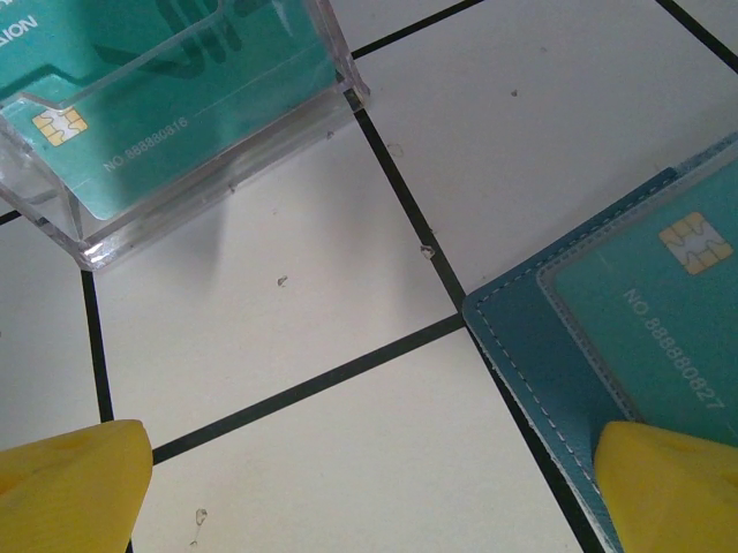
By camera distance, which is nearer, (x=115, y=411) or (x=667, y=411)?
(x=667, y=411)

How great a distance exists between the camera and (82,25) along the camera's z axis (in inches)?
4.61

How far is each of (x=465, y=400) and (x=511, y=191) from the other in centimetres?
5.8

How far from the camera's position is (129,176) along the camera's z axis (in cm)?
13.3

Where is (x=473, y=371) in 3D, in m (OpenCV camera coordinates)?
(0.026, 0.022, 0.109)

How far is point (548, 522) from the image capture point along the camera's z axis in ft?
0.312

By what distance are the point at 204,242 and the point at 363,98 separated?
6.8 centimetres

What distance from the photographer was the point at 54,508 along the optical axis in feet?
0.221

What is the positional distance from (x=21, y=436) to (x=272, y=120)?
0.115 meters

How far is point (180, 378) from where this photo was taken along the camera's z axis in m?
0.123

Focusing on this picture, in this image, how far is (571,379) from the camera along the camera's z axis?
0.098 m

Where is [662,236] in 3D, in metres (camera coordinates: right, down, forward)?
(0.067, -0.010, 0.102)

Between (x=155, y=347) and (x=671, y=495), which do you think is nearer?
(x=671, y=495)

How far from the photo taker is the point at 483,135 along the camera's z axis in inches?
5.27

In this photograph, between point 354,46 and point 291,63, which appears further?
point 354,46

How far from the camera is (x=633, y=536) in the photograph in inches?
3.29

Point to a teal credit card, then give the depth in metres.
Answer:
[659,305], 0.097 metres
